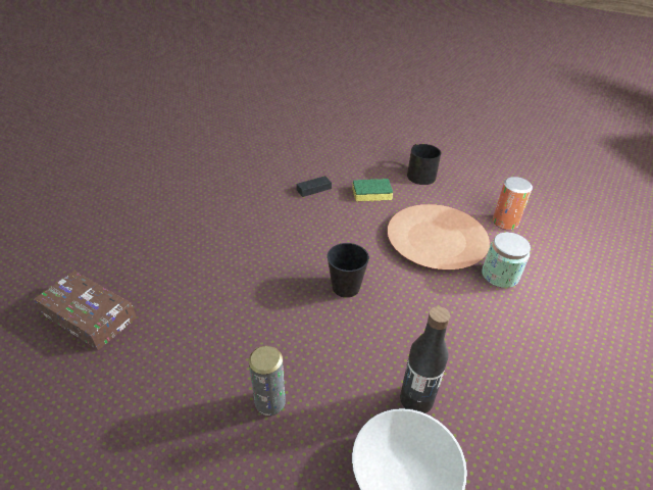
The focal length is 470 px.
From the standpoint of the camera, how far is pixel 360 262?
40.21 inches

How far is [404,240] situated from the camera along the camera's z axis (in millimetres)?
1155

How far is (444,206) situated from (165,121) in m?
0.985

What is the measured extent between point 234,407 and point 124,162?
0.905m

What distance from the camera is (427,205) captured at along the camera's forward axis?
1247 millimetres

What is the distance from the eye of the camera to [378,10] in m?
2.644

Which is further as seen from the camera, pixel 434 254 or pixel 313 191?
pixel 313 191

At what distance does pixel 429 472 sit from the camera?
74.2cm

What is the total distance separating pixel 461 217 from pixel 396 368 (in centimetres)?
49.4

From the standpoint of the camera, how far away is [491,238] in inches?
46.42

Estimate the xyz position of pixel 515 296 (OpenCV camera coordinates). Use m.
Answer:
(0.414, 0.113, 1.033)

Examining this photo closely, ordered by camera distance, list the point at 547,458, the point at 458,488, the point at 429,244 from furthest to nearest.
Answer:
1. the point at 429,244
2. the point at 547,458
3. the point at 458,488

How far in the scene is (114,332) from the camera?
92.8 centimetres

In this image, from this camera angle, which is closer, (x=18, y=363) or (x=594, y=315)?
(x=18, y=363)

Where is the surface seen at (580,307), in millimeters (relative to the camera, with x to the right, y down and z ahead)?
(544, 135, 1012)

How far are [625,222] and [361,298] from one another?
76.4 centimetres

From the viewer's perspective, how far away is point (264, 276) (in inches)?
41.94

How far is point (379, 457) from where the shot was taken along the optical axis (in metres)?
0.756

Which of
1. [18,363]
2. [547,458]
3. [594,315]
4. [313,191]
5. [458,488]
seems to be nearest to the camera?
[458,488]

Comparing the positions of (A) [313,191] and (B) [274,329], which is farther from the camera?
(A) [313,191]

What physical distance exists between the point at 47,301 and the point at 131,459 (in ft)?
1.249

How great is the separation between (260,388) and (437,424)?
28.8 cm

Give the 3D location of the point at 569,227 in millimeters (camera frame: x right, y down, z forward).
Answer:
(629, -46, 1219)
